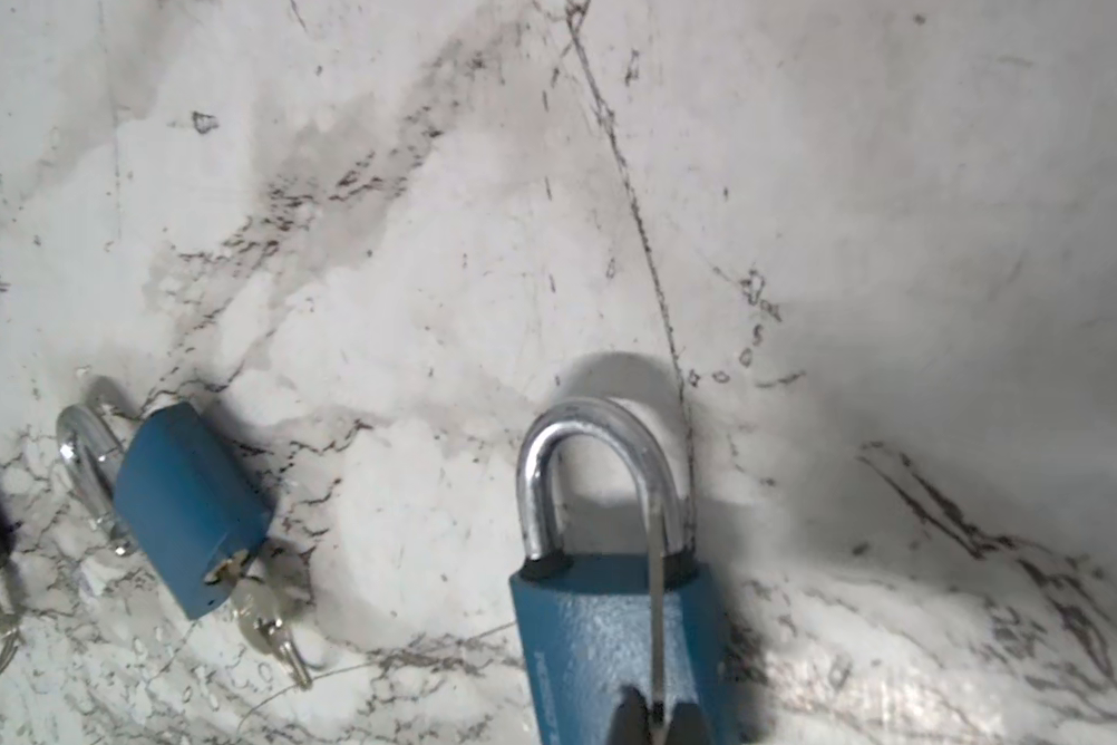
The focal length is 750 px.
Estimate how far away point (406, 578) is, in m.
0.160
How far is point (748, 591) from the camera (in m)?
0.122
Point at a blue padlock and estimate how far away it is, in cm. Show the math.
Position in the image: (168, 493)
Edges: (127, 445), (310, 678)
Apparent size = sqrt((310 - 127)^2 + (678 - 445)^2) = 296 px
Physical size ≈ 6.7 cm
Distance from the camera = focal length * physical size / apparent size = 750 * 6.7 / 296 = 17.0 cm
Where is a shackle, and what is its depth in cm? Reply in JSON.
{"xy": [592, 418], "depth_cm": 12.2}
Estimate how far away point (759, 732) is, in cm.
12.5
